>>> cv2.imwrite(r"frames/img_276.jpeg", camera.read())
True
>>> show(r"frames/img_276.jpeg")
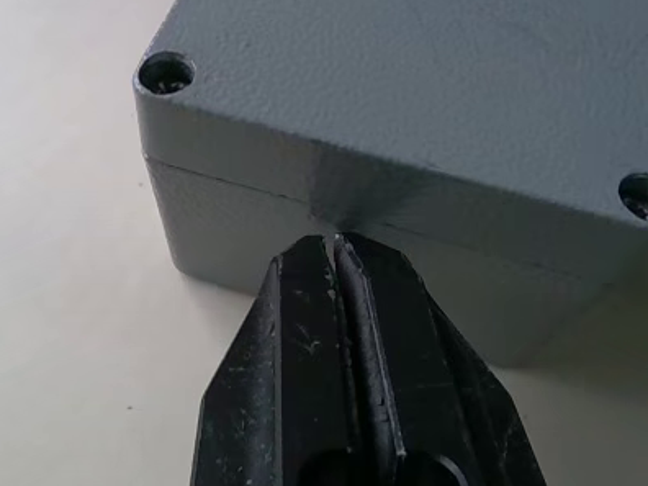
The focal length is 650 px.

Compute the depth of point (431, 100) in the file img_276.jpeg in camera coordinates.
Close to 9.0 centimetres.

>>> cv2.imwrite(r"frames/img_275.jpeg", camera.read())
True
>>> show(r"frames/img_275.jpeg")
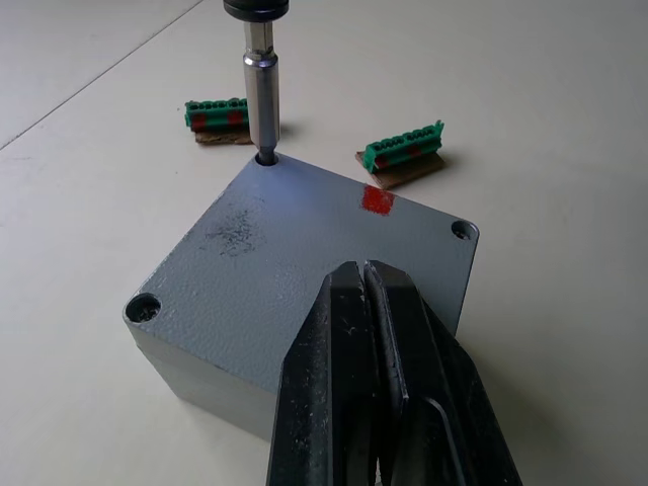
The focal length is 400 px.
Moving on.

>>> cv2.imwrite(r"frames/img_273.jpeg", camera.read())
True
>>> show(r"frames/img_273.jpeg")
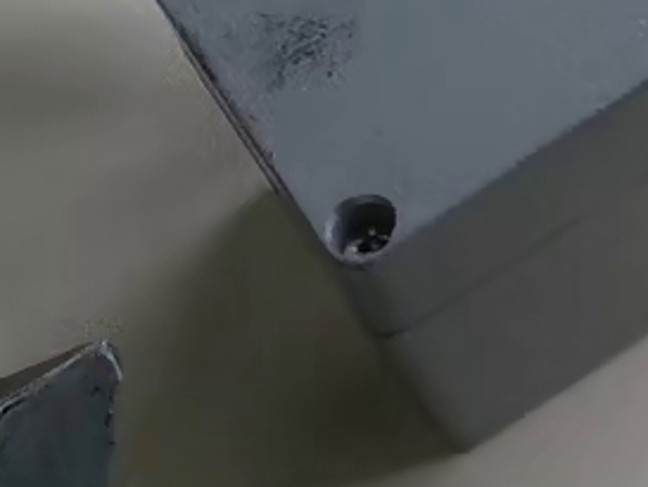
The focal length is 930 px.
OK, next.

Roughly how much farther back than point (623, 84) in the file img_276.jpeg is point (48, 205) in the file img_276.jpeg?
I'd say 4.5 centimetres.

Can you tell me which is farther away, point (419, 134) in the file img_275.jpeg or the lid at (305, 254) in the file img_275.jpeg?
Probably point (419, 134) in the file img_275.jpeg.

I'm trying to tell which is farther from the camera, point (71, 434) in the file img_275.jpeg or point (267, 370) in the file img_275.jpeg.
I'd go with point (71, 434) in the file img_275.jpeg.

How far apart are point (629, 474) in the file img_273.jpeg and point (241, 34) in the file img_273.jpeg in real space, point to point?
About 9.2 centimetres, straight-line.

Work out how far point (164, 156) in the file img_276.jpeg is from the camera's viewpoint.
Its depth is about 9.6 centimetres.

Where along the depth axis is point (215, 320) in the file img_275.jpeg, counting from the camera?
The depth is 9.9 centimetres.

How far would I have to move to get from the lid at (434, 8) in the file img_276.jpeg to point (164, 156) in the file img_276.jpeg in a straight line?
Somewhere around 4.8 centimetres.

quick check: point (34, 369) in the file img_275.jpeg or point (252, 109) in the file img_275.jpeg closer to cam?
The closer one is point (252, 109) in the file img_275.jpeg.

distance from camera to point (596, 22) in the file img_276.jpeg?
Point (596, 22) in the file img_276.jpeg sits about 10.3 centimetres away.

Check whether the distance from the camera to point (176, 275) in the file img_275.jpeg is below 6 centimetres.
no

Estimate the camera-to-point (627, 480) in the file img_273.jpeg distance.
Roughly 14.8 centimetres from the viewpoint.

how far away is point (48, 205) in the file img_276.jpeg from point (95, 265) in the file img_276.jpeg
Looks like 2.0 centimetres.

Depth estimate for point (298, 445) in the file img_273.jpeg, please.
About 16.8 centimetres from the camera.

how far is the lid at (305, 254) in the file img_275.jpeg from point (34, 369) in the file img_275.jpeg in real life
My estimate is 10.8 centimetres.

